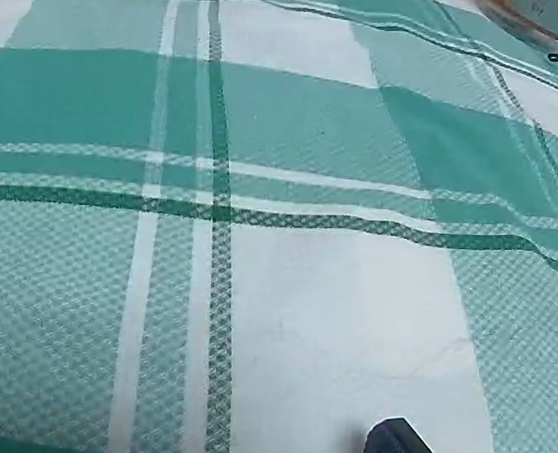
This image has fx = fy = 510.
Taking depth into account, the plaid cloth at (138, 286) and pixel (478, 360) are 0.10 m apart.
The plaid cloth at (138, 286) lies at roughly 0.13 m from the camera.
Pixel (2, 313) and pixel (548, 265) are 0.19 m apart.
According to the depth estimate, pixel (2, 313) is 0.12 m from the camera.
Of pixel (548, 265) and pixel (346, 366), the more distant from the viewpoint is pixel (548, 265).
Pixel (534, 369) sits 0.15 m from the camera.
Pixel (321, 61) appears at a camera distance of 0.25 m.
